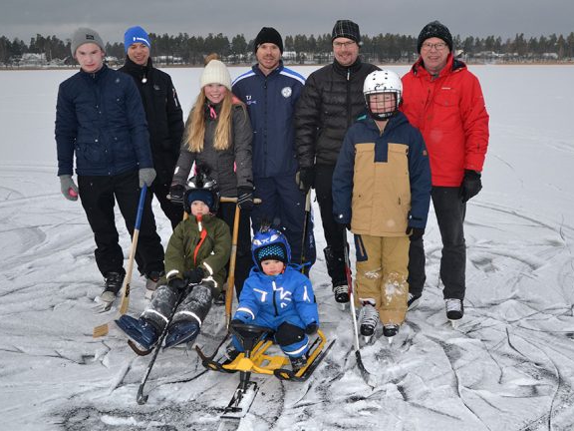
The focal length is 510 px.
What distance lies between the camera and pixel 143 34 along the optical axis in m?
4.69

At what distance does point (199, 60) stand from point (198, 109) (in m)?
75.3

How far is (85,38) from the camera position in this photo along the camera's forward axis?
412 cm

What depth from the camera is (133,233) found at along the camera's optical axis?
479 cm

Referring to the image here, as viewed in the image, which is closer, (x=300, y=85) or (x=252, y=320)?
(x=252, y=320)

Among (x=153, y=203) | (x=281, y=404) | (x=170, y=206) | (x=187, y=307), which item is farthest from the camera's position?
(x=153, y=203)

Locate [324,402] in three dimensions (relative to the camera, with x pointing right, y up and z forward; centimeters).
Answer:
(23, -116, 317)

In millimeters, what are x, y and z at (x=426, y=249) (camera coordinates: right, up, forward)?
(1574, -389, 5741)

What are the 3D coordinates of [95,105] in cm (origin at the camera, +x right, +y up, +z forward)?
(-156, 90, 420)

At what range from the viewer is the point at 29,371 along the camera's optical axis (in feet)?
11.8

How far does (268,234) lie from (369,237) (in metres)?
0.79

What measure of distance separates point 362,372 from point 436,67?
7.57ft

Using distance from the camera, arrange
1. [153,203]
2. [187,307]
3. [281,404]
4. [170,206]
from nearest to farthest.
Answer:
1. [281,404]
2. [187,307]
3. [170,206]
4. [153,203]

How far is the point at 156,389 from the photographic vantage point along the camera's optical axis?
334 cm

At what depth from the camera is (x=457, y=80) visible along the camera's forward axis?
379 centimetres

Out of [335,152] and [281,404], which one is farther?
[335,152]

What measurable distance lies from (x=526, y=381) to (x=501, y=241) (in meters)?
2.85

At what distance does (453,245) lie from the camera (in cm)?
407

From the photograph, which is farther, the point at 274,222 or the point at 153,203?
the point at 153,203

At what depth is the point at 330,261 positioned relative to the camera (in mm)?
4676

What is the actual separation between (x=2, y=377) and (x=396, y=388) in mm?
2660

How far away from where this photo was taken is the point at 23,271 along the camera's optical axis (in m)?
5.27

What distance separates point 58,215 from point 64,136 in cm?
317
